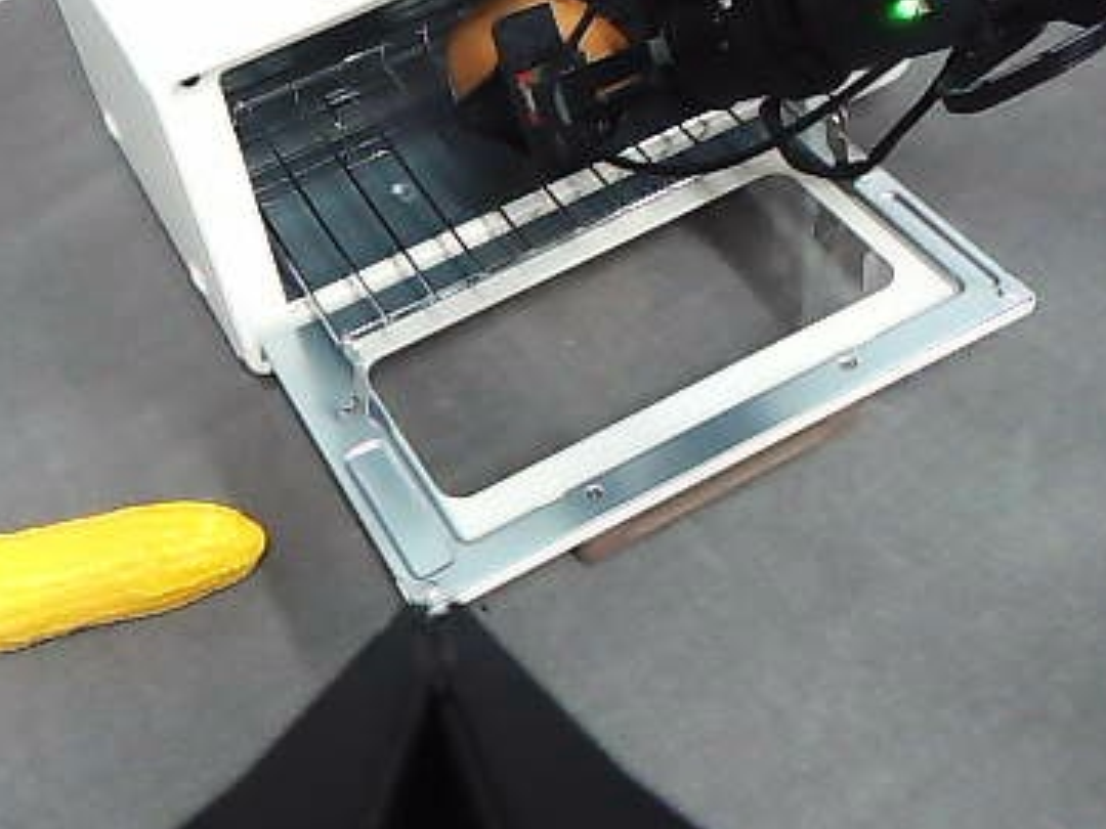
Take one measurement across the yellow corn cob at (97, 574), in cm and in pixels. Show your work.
Real size ≈ 4.4 cm
Endpoints: (83, 516), (109, 620)
Size in the image = √((109 - 83)² + (620 - 516)²) = 107 px
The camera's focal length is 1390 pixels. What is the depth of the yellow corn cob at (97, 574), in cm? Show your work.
Depth = focal length · real size / size in the image = 1390 · 4.4 / 107 = 57.2 cm
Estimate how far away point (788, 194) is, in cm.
69.4
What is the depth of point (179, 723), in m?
0.558
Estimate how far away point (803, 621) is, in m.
0.555
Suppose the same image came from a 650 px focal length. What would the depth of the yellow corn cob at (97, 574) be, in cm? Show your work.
Depth = focal length · real size / size in the image = 650 · 4.4 / 107 = 26.7 cm
